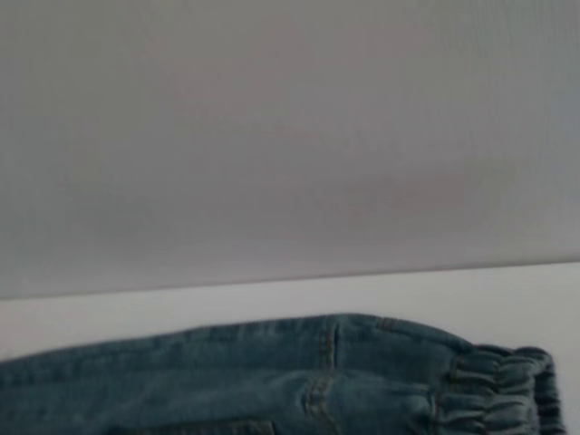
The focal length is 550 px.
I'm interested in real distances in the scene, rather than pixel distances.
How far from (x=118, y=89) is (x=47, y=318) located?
28.4 cm

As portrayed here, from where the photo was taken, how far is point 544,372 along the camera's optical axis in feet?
0.959

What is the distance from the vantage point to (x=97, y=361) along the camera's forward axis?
0.442 metres

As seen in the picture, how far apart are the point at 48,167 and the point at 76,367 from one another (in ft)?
0.550

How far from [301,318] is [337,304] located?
28 mm

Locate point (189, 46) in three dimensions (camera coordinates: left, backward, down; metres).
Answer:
(0.055, -0.288, -0.090)

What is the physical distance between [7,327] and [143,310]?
0.514ft

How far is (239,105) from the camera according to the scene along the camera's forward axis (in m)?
0.311

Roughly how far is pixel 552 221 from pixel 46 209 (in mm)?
356

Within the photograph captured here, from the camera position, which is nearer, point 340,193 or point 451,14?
point 451,14

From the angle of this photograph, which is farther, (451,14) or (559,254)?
(559,254)

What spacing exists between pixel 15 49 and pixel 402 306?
282mm

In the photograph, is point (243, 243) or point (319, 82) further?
point (243, 243)

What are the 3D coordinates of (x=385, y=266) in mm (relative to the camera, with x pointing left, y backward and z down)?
(-65, -397, 35)

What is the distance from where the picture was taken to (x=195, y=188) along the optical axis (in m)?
0.372

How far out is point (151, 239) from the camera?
1.397ft

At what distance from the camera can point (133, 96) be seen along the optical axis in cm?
32.0

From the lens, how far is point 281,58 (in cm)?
28.3

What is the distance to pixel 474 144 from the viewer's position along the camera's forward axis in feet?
0.994

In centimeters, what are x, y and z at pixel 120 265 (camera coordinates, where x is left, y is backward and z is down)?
(14.7, -46.3, 3.9)

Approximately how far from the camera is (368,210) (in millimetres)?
357
